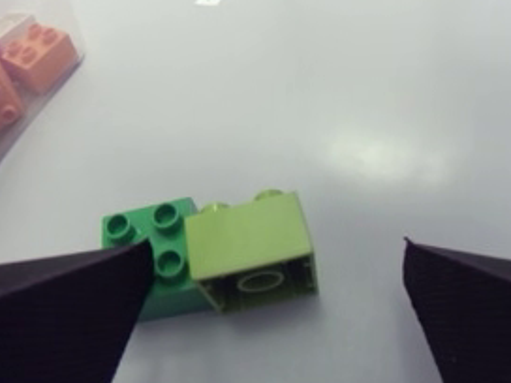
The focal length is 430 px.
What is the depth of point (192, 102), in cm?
18.6
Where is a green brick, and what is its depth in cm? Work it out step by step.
Pixel: (247, 239)
Endpoints: (190, 265), (309, 238)
Apparent span = √((309 - 190)² + (265 - 238)²) = 122 px
Actual span ≈ 3.0 cm
Depth = focal length · actual span / apparent span = 430 · 3.0 / 122 = 10.6 cm
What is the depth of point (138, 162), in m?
0.168
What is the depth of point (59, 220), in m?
0.154
